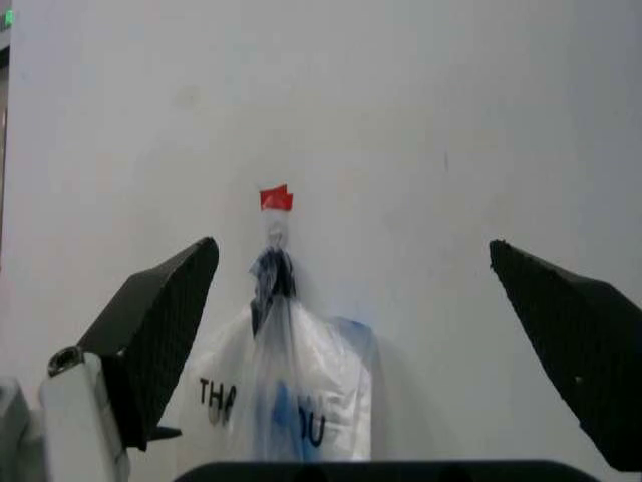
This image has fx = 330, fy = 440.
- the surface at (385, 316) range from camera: 45.1 cm
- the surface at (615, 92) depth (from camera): 37.5 cm
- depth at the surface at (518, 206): 40.3 cm
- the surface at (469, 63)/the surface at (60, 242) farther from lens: the surface at (60, 242)
